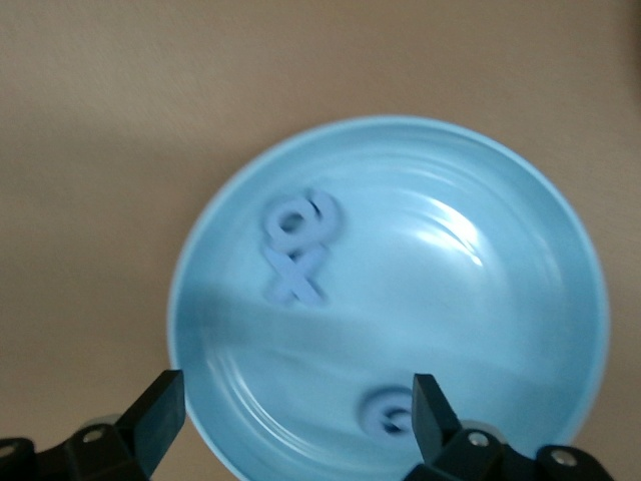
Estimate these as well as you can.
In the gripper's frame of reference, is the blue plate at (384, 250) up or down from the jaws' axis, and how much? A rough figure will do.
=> 6 cm up
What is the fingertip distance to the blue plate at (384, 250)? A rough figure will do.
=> 8 cm
